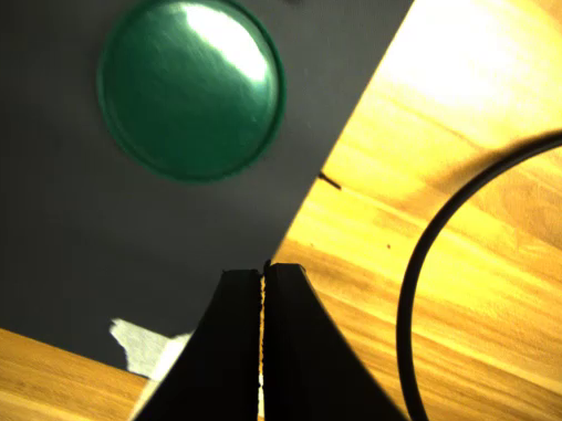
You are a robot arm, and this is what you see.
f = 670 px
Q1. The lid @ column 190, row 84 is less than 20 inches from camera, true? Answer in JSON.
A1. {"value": true}

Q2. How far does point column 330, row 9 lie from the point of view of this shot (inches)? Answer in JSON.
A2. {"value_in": 11.4}

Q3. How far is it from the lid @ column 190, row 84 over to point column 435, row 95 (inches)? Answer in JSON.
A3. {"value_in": 4.2}

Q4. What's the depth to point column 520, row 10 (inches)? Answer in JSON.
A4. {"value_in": 11.4}

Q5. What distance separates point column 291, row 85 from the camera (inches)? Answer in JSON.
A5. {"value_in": 11.5}

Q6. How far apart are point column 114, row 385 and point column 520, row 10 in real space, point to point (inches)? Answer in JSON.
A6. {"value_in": 9.9}

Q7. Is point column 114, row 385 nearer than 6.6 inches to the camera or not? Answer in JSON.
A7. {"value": false}

